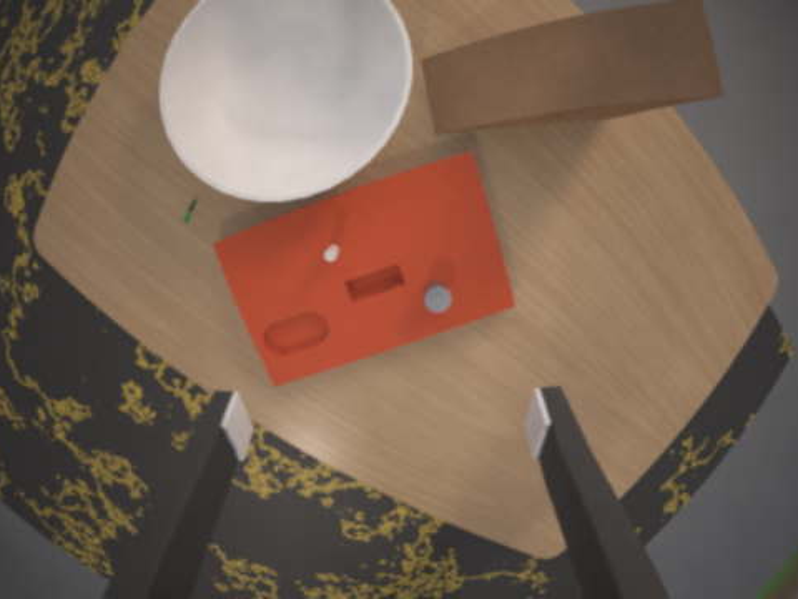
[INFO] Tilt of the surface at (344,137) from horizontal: 41°
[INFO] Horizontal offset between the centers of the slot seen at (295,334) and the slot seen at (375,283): 0.063m
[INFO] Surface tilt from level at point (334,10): 45°
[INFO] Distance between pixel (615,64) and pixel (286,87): 0.197m
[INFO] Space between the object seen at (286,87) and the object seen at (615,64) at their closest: 0.032m
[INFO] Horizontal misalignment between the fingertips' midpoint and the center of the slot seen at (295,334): 0.058m
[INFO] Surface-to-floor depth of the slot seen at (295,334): 0.006m
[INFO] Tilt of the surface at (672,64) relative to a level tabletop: 43°
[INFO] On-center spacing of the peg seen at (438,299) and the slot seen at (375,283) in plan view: 0.039m
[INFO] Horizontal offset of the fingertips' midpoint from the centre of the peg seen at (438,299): 0.038m
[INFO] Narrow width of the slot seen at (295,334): 0.024m
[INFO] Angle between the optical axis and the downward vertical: 16°
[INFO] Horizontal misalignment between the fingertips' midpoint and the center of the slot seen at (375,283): 0.016m
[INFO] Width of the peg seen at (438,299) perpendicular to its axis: 0.017m
